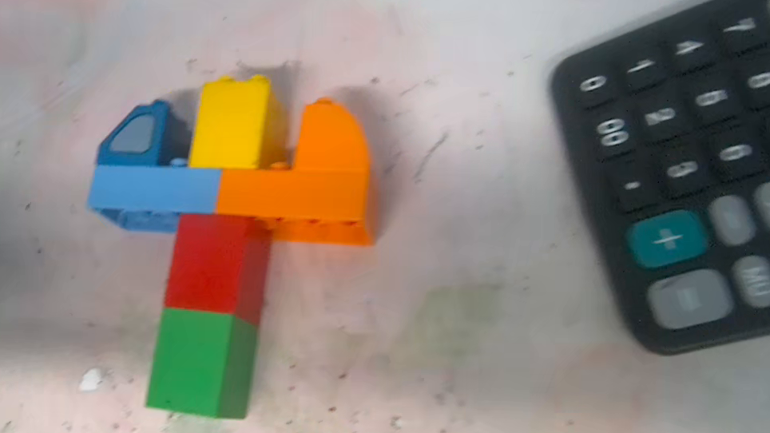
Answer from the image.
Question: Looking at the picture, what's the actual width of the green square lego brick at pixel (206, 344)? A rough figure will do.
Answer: 4 cm

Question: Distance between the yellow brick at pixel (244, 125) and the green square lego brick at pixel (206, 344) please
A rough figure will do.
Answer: 9 cm

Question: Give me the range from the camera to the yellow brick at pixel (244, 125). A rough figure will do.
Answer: 24 cm

